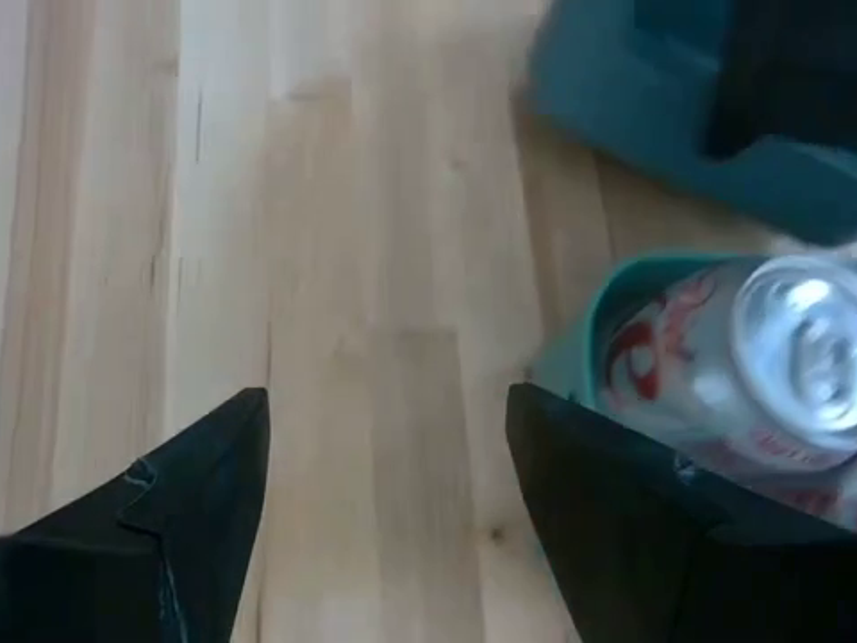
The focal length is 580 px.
Are the gripper fingertips closer than 4 cm to the silver can at (757, 372)?
(A) No
(B) Yes
A
